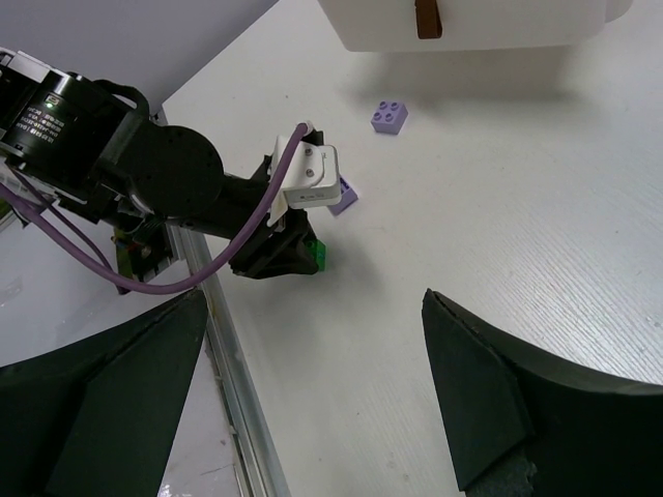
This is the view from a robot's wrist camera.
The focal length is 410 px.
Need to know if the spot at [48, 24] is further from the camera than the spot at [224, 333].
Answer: Yes
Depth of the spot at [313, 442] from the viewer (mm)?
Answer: 382
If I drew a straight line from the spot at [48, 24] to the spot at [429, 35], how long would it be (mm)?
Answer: 655
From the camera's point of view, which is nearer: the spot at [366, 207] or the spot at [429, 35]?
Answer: spot at [429, 35]
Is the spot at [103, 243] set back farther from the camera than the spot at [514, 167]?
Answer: Yes
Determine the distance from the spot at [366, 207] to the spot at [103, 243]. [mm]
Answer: 485
